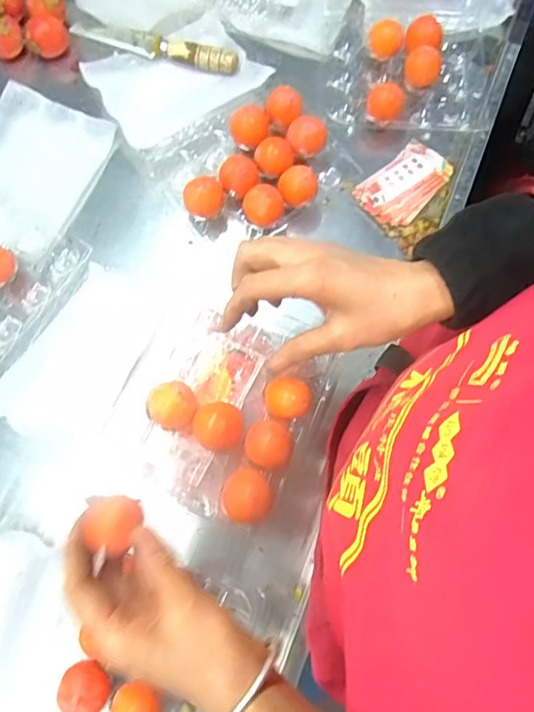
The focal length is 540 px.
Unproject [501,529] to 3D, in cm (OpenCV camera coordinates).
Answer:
(8.1, 6.0, 18.4)

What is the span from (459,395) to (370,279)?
0.137m

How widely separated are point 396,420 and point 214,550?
0.309 meters

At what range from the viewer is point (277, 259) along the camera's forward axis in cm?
38.5

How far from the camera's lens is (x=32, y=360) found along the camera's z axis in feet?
1.844

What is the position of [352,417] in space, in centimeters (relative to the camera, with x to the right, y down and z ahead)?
(7.5, 5.5, 47.6)

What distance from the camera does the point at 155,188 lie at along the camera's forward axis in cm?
62.3

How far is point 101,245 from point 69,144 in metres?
0.143

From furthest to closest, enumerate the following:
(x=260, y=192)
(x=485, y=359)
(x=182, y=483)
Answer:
(x=260, y=192)
(x=182, y=483)
(x=485, y=359)

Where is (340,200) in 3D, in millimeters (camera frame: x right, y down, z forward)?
(86, -181, 639)

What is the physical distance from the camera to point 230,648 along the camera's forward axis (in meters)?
0.327

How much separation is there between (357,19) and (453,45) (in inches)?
4.96

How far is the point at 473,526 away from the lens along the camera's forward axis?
19.8 centimetres

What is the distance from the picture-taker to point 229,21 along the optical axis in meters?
0.679

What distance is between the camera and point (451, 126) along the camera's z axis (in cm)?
64.2

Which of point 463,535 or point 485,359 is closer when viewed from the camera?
point 463,535

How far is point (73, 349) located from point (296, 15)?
488mm

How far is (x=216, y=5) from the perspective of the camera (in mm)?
665

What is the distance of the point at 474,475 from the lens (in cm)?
20.9

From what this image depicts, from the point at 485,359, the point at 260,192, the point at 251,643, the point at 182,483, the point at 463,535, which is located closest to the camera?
the point at 463,535

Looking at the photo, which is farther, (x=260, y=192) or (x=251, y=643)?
(x=260, y=192)

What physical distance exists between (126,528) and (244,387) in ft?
0.622

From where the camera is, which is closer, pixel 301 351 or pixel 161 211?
pixel 301 351
